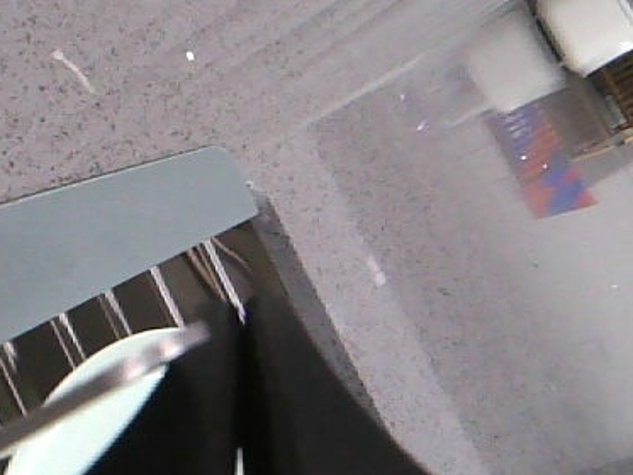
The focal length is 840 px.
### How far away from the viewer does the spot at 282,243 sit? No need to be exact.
about 40 centimeters

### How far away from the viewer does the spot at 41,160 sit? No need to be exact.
about 26 centimeters

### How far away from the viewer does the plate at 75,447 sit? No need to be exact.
about 30 centimeters

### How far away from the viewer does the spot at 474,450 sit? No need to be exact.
about 49 centimeters

